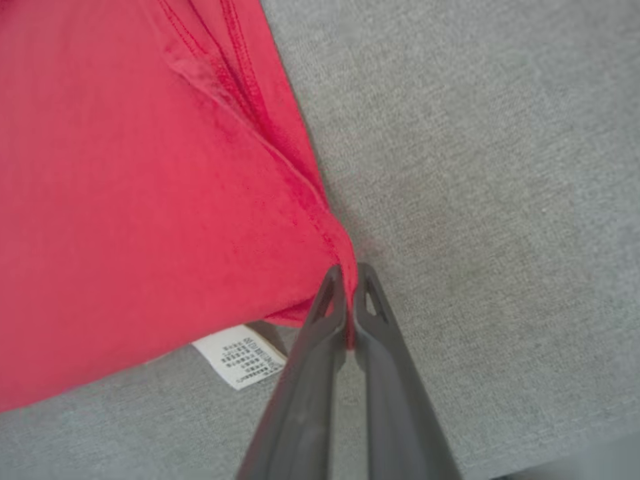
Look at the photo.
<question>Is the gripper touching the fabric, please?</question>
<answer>Yes, it is.</answer>
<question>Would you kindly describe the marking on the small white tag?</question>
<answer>Rows of small dark print</answer>
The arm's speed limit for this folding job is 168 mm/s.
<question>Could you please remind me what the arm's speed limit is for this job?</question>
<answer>168 mm/s</answer>
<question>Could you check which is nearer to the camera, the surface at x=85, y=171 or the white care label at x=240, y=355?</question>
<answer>the white care label at x=240, y=355</answer>
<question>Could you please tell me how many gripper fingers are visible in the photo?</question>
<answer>There are two gripper fingers visible.</answer>
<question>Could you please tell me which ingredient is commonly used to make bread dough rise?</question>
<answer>Yeast</answer>
